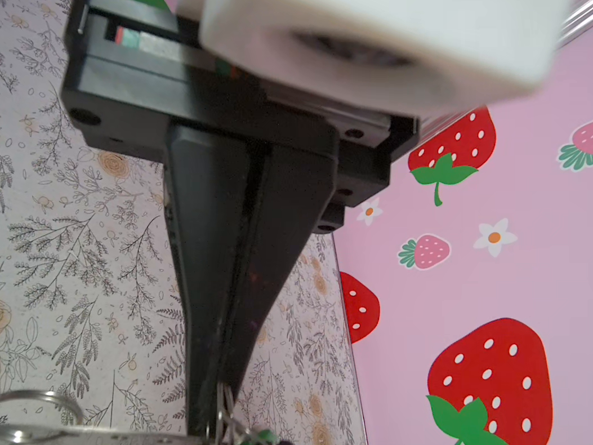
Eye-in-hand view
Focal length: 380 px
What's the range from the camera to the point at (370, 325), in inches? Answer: approximately 28.2 in
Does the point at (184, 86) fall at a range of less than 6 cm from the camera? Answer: nope
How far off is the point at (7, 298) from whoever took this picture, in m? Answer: approximately 0.294 m
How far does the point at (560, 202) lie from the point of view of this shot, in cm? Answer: approximately 60.3 cm
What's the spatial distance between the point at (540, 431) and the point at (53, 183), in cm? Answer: approximately 64.0 cm
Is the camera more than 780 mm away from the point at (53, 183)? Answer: nope
